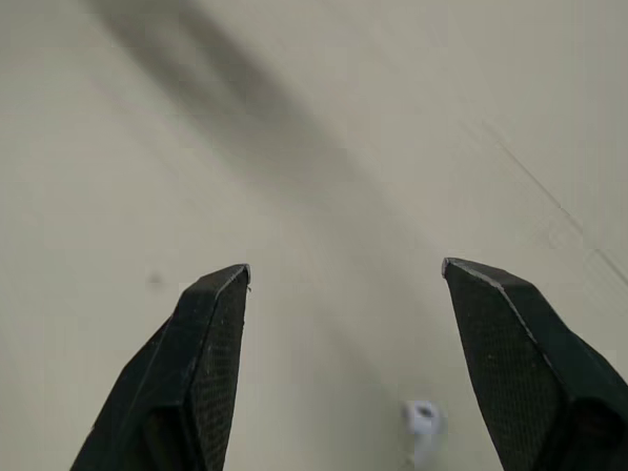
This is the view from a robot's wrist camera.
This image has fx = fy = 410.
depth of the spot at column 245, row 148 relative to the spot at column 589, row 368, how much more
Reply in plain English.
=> The offset in depth of the spot at column 245, row 148 relative to the spot at column 589, row 368 is 18.5 cm.
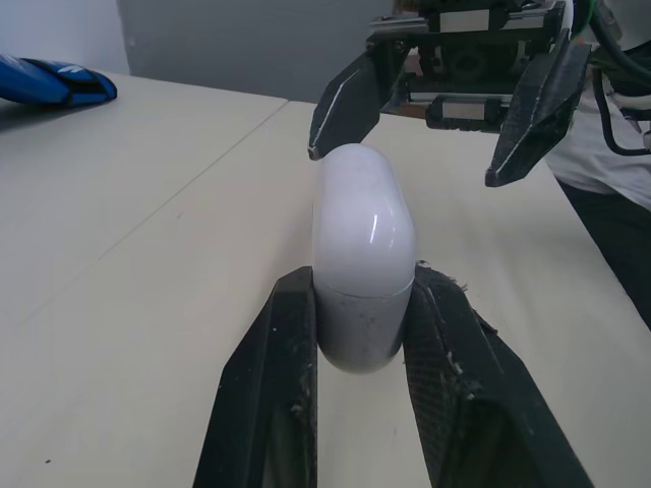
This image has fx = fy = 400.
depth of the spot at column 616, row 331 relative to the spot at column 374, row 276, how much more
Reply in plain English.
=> The offset in depth of the spot at column 616, row 331 relative to the spot at column 374, row 276 is 19.4 cm.
